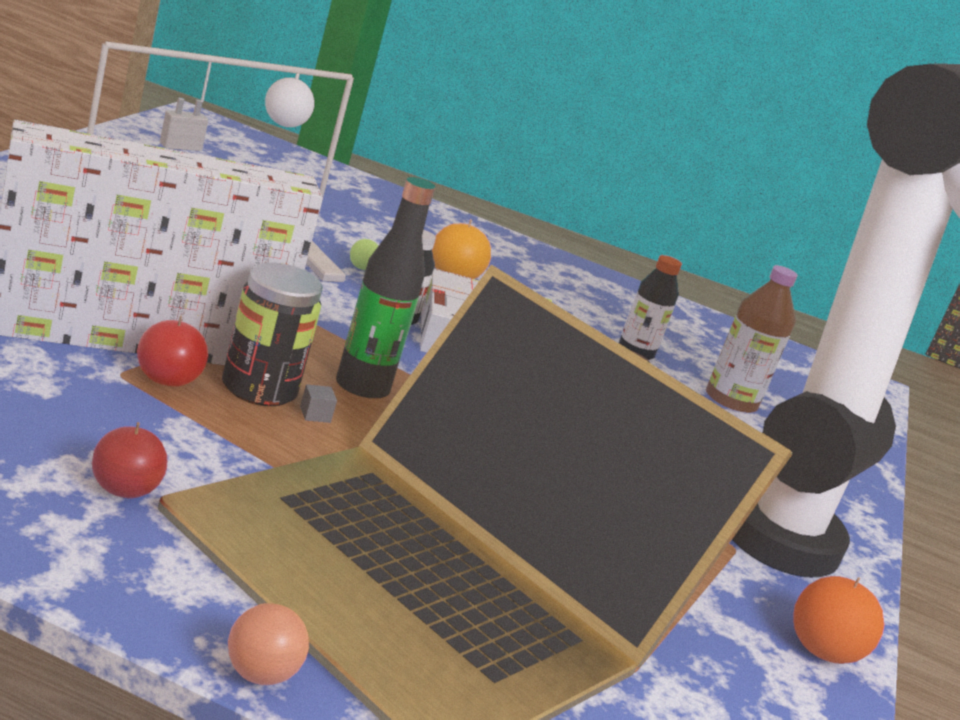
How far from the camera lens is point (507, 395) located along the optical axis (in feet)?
3.99

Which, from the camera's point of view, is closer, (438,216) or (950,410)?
(438,216)

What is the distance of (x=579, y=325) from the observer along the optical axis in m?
1.21

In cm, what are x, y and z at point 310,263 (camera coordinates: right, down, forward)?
(-21.0, -11.9, 164.3)

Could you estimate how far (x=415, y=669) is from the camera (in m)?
0.99

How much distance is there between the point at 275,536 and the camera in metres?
1.09

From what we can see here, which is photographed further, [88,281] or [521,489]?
[88,281]

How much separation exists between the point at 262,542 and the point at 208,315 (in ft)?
1.07

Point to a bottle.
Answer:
(387, 299)

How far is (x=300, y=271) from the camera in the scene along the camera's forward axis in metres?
1.30

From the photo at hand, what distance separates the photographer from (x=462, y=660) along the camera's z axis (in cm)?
101.6

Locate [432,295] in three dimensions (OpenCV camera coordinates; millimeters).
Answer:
(-56, -75, 1552)

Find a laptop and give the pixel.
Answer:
(495,519)

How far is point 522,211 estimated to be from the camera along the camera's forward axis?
428.8cm

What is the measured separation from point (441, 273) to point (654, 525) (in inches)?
23.47

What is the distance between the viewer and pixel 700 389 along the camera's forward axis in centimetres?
166.4

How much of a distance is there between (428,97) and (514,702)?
341.1cm

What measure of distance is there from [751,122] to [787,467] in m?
2.92

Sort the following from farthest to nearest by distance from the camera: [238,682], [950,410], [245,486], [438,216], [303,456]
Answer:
[950,410] > [438,216] > [303,456] > [245,486] > [238,682]
